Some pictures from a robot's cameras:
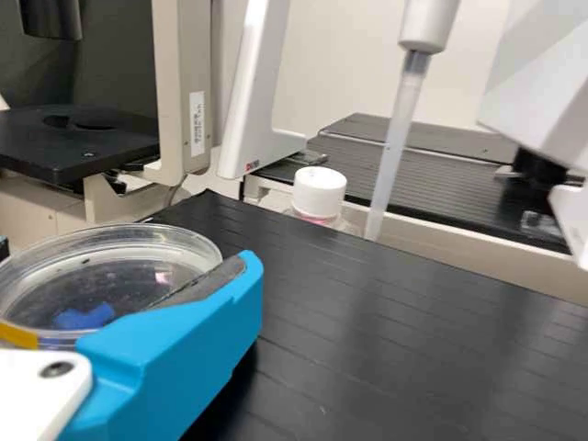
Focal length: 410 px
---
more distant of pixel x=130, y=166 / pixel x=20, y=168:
pixel x=130, y=166
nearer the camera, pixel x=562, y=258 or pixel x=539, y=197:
pixel x=562, y=258
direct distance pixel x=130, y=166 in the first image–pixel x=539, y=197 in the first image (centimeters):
39.9
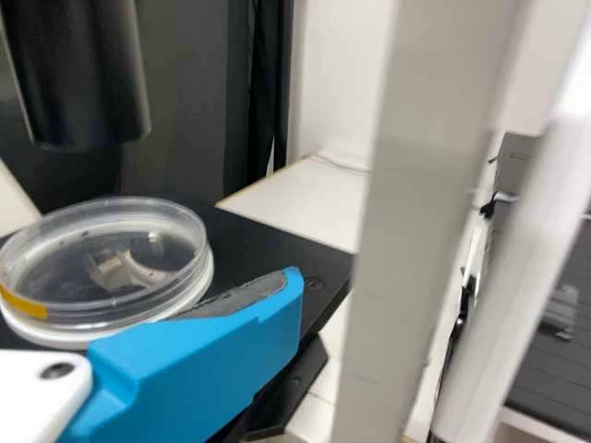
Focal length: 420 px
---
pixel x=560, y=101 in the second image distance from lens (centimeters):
15.3
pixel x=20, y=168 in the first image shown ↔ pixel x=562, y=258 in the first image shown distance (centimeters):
40.2
